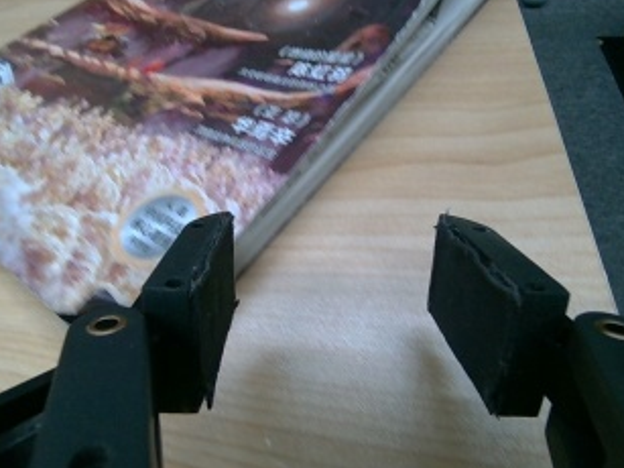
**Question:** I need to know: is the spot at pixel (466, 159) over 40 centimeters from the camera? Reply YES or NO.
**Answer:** NO

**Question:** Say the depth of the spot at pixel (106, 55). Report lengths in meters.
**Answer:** around 0.202 meters

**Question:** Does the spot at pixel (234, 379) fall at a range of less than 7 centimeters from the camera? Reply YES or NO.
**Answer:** NO

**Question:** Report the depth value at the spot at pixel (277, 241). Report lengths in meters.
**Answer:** around 0.143 meters

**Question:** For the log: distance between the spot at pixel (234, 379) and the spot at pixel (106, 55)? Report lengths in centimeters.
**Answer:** around 16.7 centimeters

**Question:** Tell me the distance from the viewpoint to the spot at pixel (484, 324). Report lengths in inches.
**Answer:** around 3.2 inches

